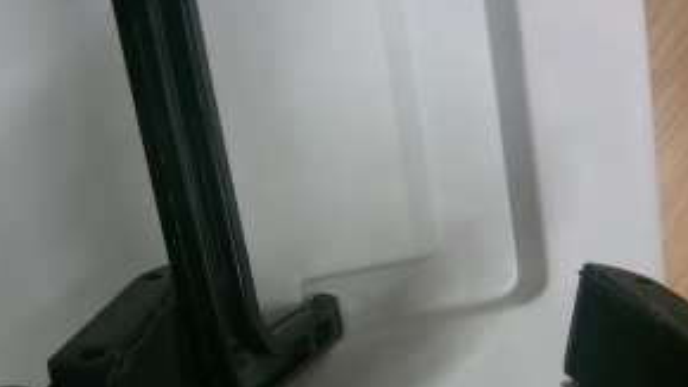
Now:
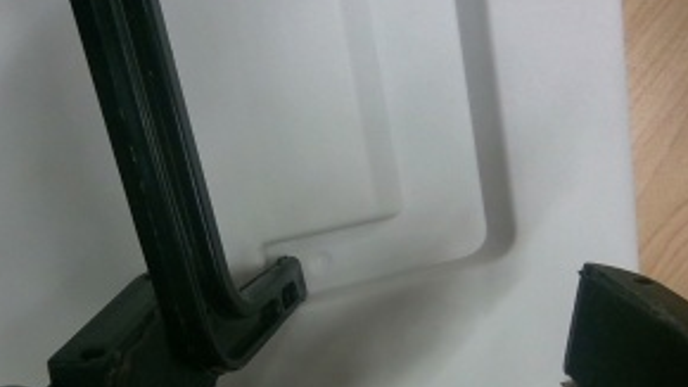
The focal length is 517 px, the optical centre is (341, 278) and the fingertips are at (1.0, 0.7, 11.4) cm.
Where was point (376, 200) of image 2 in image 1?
[413, 240]
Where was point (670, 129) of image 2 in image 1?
out of view
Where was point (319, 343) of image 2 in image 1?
[351, 381]
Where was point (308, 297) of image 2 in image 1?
[344, 336]
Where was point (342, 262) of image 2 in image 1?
[379, 301]
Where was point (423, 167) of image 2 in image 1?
[458, 203]
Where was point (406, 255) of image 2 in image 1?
[442, 295]
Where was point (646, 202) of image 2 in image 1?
[669, 250]
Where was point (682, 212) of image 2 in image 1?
out of view
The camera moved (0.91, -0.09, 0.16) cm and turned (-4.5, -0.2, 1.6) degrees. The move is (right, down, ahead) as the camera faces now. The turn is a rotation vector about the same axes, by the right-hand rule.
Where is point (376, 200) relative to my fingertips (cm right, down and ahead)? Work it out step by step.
Same point in image 1: (413, 240)
Lens distortion: small
Without the rotation = (413, 240) rotated by (4.5, 0.2, -1.6) degrees = (414, 197)
Disparity in x = 414 - 376 = 38 px
Pixels from centre = 414 - 341 = 73 px
Depth = (focal length × move right - pixels from centre × move ahead) / disparity = (517 × 0.91 - 73 × 0.16) / 38 = (470.47 - 11.68) / 38 = 458.79 / 38 = 12.1 cm
Right of the camera = (x - centre x) × depth / focal length = (376 - 341) × 12.1 / 517 = 0.8 cm
Down from the camera = (y - centre y) × depth / focal length = (200 - 278) × 12.1 / 517 = -1.8 cm
Offset = (right, down, depth) - fingertips = (0.8, -1.8, 12.1) - (1.0, 0.7, 11.4) = (-0.2, -2.5, 0.7) cm
Between the fingers? no
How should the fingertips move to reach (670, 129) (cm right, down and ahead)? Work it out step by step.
Same point in image 1: out of view, so can't triangulate
Estimated depth ≈ 15.1 cm
Right of the camera = (x - centre x) × depth / focal length = (670 - 341) × 15.1 / 517 = 9.6 cm
Down from the camera = (y - centre y) × depth / focal length = (129 - 278) × 15.1 / 517 = -4.4 cm
Offset = (right, down, depth) - fingertips = (9.6, -4.4, 15.1) - (1.0, 0.7, 11.4) = (8.6, -5.1, 3.7) cm
Between the fingers? no
